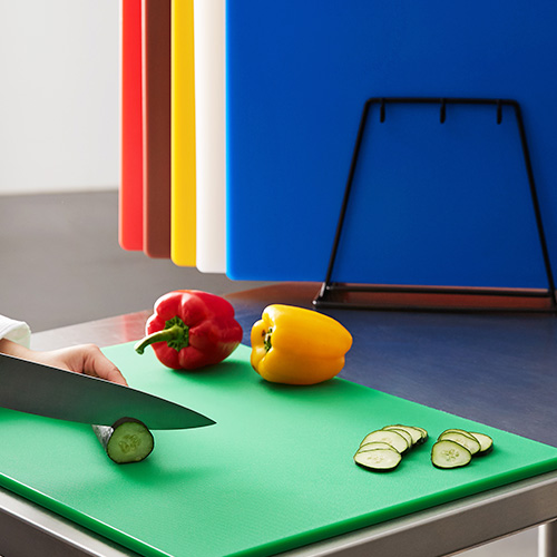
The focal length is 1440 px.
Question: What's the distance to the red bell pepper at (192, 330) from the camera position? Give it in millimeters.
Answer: The depth is 1492 mm.

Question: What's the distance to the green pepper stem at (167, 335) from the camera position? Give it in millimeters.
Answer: The depth is 1485 mm.

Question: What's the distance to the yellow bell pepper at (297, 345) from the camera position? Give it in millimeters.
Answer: The depth is 1431 mm.

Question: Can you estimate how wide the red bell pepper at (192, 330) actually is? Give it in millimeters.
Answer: I'd estimate 83 mm.

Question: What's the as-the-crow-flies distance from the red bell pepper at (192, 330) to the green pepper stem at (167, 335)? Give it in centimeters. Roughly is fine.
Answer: Best guess: 3 cm.

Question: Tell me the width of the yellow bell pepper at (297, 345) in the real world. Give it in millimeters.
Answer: I'd put it at 76 mm.

